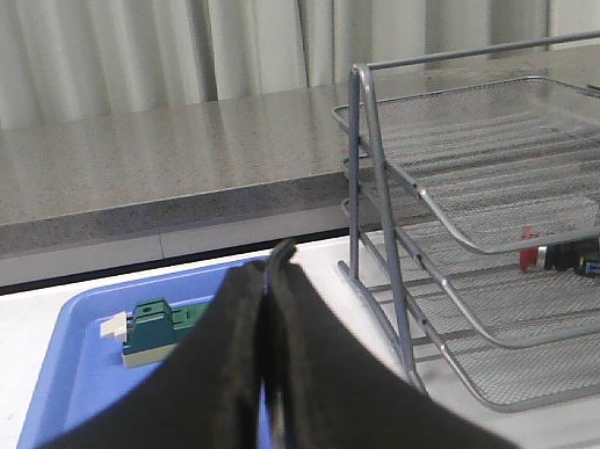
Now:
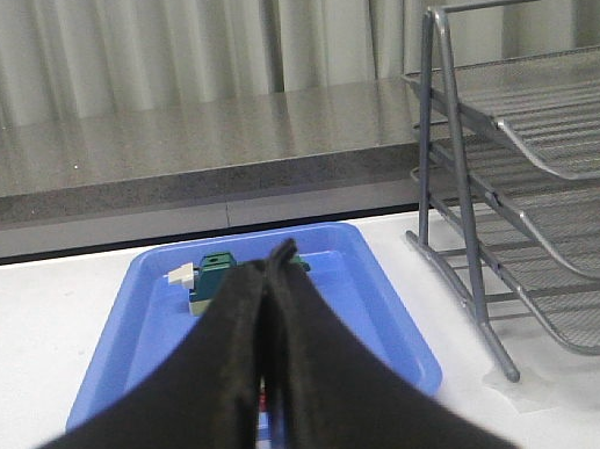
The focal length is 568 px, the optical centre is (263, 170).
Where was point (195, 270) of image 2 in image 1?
[128, 320]
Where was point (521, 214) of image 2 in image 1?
[443, 281]
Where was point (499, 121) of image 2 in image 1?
[422, 190]
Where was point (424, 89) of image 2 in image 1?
[352, 135]
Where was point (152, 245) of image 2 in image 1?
[82, 282]
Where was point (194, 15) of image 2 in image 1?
[121, 23]
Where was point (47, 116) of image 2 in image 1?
out of view
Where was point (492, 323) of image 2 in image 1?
[419, 366]
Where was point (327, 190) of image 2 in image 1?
[261, 219]
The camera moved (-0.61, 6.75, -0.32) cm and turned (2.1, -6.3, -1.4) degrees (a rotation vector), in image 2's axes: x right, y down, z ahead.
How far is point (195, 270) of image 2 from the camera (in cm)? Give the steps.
Match in image 1: (128, 320)
Lens distortion: small
Without the rotation = (128, 320) rotated by (-2.1, 6.3, 1.4) degrees = (188, 337)
Shift in y = 337 - 270 = 67 px
Pixels from centre = 337 - 170 = 167 px
Depth = (focal length × move down - pixels from centre × move ahead) / shift = (568 × 6.75 - 167 × (-0.32)) / 67 = (3834 - (-53.44)) / 67 = 3887.44 / 67 = 58.0 cm
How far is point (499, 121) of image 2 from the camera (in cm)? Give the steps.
Match in image 1: (422, 190)
Lens distortion: small
Without the rotation = (422, 190) rotated by (-2.1, 6.3, 1.4) degrees = (491, 217)
Shift in y = 217 - 121 = 96 px
Pixels from centre = 217 - 170 = 47 px
Depth = (focal length × move down - pixels from centre × move ahead) / shift = (568 × 6.75 - 47 × (-0.32)) / 96 = (3834 - (-15.04)) / 96 = 3849.04 / 96 = 40.1 cm
